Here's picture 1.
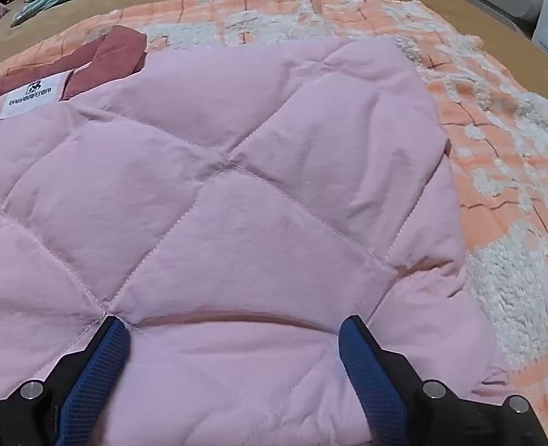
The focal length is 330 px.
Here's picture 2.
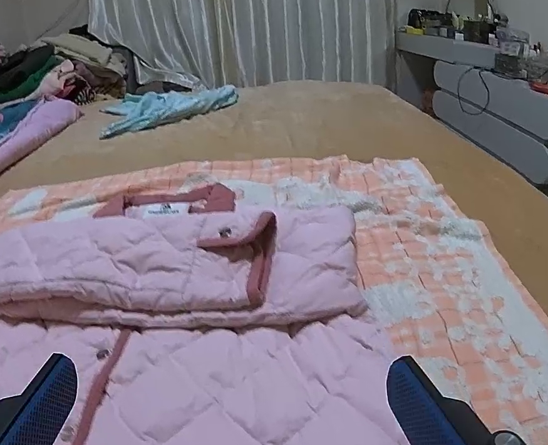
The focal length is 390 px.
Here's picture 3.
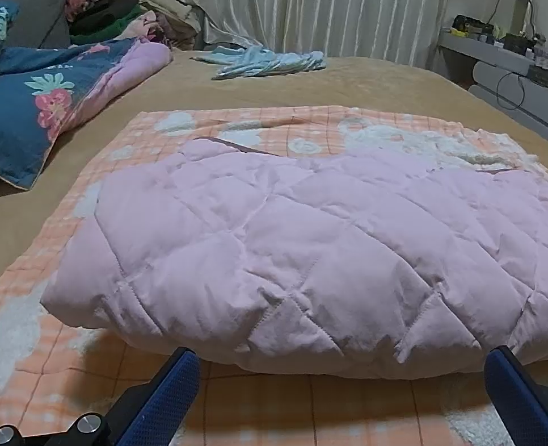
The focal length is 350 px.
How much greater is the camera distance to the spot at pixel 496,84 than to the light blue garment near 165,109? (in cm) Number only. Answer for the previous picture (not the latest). 33.7
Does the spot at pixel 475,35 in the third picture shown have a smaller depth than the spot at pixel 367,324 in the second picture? No.
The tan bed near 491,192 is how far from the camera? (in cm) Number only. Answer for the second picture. 67.6
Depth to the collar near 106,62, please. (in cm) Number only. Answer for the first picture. 20.8
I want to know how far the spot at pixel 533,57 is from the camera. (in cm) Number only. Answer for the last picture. 178.6
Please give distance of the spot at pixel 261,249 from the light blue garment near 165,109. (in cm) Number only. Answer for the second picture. 95.4
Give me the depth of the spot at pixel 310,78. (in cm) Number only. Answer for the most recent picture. 119.2
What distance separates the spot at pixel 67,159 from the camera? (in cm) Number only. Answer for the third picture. 64.5
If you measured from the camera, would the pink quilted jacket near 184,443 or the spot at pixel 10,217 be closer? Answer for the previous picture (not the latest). pink quilted jacket near 184,443
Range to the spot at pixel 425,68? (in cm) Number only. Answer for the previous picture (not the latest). 256.8
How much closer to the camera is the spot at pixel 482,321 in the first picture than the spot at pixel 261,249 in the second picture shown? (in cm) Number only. 33.7
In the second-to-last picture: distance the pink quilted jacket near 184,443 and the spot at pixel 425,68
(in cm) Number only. 293.4
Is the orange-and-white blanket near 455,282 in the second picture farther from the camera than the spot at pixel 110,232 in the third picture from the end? Yes.
